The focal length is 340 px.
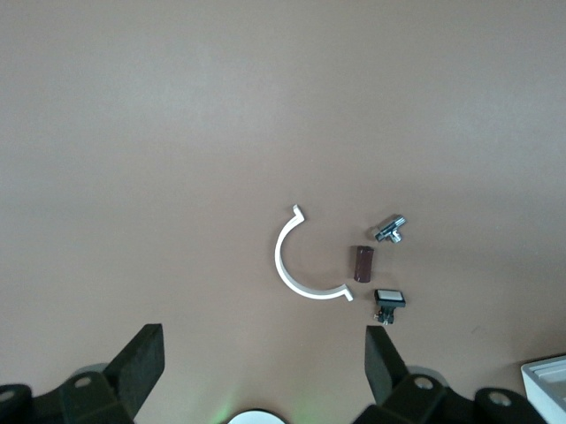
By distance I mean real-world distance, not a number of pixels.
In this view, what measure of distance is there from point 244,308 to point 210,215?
0.19m

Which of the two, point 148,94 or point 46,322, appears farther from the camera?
point 46,322

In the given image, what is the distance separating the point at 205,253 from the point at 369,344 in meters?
0.53

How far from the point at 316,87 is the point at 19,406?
0.55 m

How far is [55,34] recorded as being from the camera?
576 millimetres

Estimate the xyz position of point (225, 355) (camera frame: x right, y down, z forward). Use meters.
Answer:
(-0.121, 0.282, 0.689)

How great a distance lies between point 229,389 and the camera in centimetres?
70.7

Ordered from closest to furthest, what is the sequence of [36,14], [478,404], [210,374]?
[478,404], [36,14], [210,374]

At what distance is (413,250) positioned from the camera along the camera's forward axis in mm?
613

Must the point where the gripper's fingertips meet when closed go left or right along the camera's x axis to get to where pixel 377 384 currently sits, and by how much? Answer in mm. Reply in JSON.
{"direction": "right", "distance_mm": 45}

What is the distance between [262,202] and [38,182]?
0.42 m

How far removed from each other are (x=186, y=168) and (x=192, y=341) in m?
0.35

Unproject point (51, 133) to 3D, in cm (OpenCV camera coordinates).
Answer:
(-42.3, -14.8, 61.4)

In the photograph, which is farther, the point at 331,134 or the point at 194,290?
the point at 194,290

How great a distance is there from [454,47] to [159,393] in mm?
857

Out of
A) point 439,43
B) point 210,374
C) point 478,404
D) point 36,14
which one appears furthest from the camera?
point 210,374

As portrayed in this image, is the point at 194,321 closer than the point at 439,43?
No

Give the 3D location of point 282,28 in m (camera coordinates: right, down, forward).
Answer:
(-0.005, -0.302, 0.549)

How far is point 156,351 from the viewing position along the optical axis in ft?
0.48

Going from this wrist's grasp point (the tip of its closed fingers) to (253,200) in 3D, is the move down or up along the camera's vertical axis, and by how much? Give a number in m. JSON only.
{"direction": "up", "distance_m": 0.089}

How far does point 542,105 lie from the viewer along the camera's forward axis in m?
0.55

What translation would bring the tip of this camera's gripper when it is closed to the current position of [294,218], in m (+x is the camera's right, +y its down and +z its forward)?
(0.026, -0.057, 0.436)

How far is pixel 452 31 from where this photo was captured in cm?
53.2

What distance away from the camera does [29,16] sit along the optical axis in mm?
573

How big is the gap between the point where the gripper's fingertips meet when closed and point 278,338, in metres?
0.54

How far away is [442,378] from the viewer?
0.67m

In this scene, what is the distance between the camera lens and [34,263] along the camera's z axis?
2.215 ft
